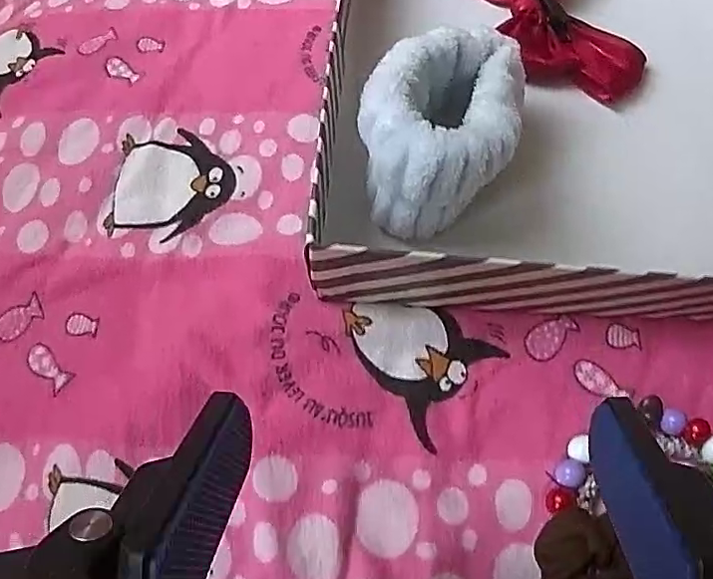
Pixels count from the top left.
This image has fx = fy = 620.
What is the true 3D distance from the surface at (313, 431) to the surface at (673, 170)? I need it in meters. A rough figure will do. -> ~0.18 meters
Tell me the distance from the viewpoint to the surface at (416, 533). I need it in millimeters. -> ~177 millimeters
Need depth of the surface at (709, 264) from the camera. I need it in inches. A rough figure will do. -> ~9 inches
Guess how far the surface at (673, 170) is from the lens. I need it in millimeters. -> ~238 millimeters
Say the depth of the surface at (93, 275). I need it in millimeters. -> ~214 millimeters
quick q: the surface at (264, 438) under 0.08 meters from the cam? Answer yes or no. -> no
